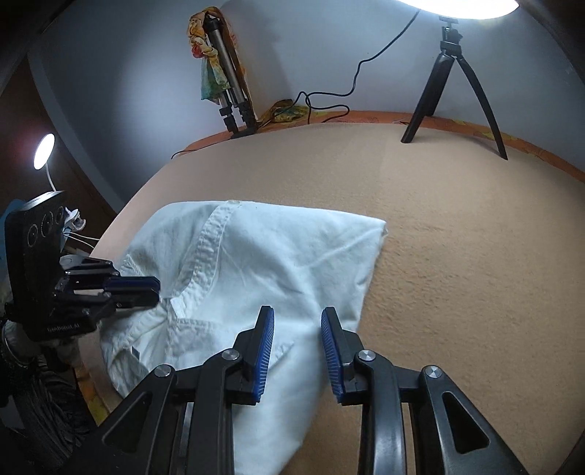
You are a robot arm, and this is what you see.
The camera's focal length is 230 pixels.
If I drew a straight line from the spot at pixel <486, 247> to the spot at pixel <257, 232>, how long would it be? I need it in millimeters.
191 mm
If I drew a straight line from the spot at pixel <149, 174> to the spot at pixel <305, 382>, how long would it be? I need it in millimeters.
1136 mm
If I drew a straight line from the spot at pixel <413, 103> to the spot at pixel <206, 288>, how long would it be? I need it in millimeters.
460 mm
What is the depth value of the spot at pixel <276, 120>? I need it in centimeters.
43.6 cm
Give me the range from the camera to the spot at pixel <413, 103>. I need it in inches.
12.5 in
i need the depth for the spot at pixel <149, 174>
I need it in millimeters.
874 mm
